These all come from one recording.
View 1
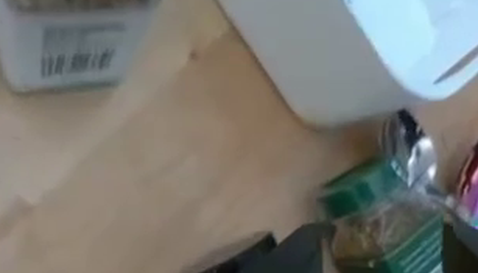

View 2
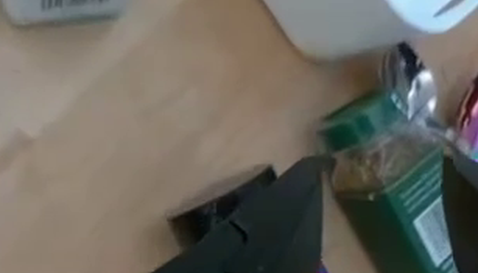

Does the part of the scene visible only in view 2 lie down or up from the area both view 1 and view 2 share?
Down
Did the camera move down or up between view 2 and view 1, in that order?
Up
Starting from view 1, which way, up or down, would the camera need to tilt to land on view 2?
Down
